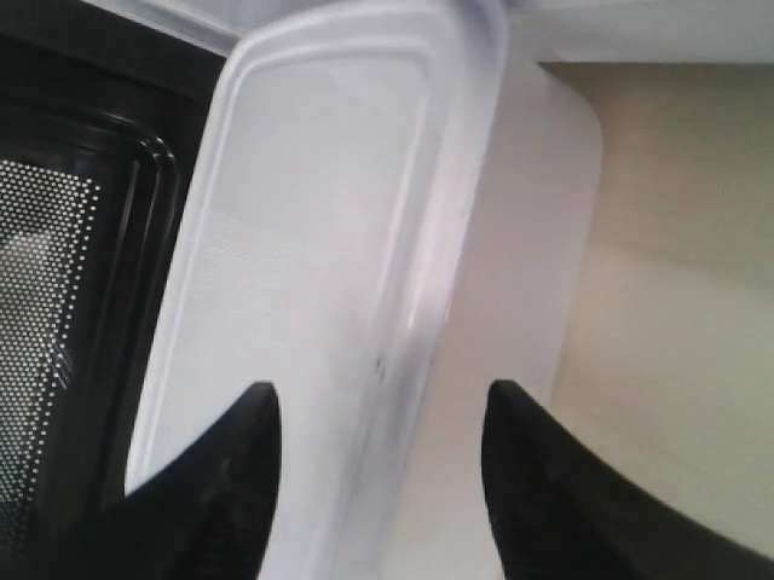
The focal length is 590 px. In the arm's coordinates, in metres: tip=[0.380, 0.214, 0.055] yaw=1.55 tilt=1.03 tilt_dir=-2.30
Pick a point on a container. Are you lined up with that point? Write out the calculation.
Container: at (328, 216)
Where the gripper would land if lowered straight down: (573, 422)
Offset right in the picture ≈ -0.035 m
Offset up in the picture ≈ 0.054 m
Picture right, in the arm's axes = (cos(yaw), sin(yaw)) = (cos(1.55), sin(1.55)) = (0.021, 1.000)
Picture up, in the arm's axes = (-sin(yaw), cos(yaw)) = (-1.000, 0.021)
Move = offset right · picture right + offset up · picture up = -0.035 · (0.021, 1.000) + 0.054 · (-1.000, 0.021) = (-0.055, -0.034) m
Goal = tip + move = (0.380, 0.214) + (-0.055, -0.034) = (0.325, 0.180) m
Distance to move = √((-0.055)² + (-0.034)²) = 0.065 m
Lined up (within 0.02 m)? 0.065 ≥ 0.02, so no
